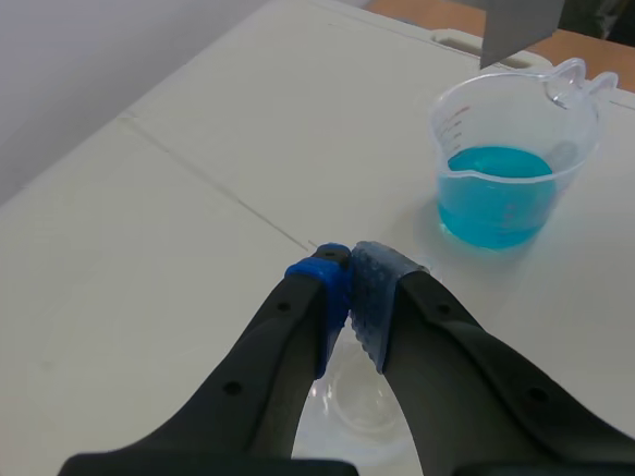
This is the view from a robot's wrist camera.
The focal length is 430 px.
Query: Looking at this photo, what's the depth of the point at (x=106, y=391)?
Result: Roughly 301 mm from the viewpoint.
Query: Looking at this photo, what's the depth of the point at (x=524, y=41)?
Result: Roughly 210 mm from the viewpoint.
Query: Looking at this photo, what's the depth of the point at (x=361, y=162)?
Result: Roughly 375 mm from the viewpoint.
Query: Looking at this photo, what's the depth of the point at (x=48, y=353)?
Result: Roughly 327 mm from the viewpoint.
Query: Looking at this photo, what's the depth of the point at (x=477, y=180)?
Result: Roughly 247 mm from the viewpoint.
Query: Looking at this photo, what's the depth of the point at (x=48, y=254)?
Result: Roughly 384 mm from the viewpoint.
